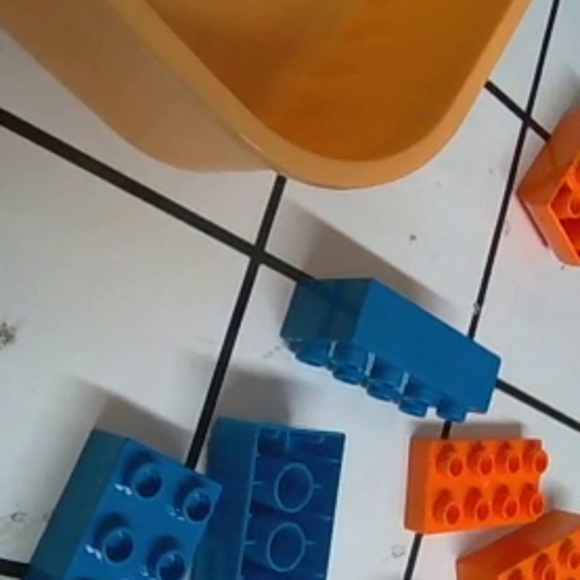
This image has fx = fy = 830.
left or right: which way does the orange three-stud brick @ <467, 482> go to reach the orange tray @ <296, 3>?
left

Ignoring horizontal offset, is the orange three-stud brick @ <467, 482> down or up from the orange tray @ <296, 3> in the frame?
down

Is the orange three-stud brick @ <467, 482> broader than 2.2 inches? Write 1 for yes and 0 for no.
0

